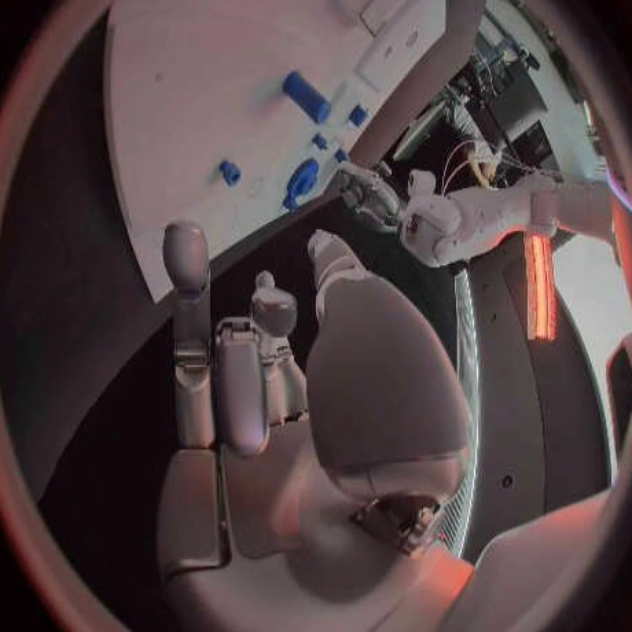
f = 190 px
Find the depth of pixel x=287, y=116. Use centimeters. 12.7 centimeters or so.
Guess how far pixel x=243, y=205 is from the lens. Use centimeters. It's roughly 19.5 centimeters from the lens.
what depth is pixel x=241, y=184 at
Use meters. 0.159 meters from the camera.
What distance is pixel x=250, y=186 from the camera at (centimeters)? 17.6 centimeters or so.
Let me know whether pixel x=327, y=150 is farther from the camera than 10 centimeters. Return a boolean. true
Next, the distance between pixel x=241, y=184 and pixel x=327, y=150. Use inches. Straight line: 6.7 inches.
